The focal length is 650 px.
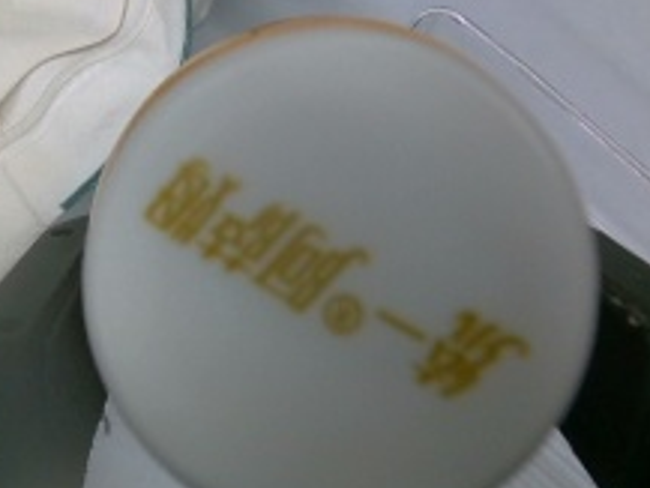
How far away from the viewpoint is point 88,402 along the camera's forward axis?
83 millimetres

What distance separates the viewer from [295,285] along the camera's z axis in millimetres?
70

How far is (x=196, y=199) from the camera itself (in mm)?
70

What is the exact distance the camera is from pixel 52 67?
0.199 meters

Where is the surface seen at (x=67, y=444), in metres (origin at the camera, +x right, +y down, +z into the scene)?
(-0.031, 0.024, 0.077)

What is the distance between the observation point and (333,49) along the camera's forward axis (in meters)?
0.071

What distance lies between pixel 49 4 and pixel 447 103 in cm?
20.3

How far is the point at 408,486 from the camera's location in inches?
2.80

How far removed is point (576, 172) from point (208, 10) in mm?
191

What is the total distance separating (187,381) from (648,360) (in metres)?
0.051

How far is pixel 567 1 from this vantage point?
0.313 meters

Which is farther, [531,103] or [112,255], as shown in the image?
[531,103]

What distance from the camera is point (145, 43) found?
203mm

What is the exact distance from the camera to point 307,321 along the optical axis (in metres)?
0.070

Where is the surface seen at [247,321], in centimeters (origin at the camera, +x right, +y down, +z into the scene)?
(-0.9, 0.8, 7.0)

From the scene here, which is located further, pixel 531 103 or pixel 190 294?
pixel 531 103

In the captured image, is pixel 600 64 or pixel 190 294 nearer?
pixel 190 294

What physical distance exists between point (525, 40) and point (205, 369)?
287 mm

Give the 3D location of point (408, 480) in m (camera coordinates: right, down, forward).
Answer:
(0.009, 0.025, 0.071)

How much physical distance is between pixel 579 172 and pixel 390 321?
0.273 m

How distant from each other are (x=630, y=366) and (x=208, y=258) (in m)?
0.051
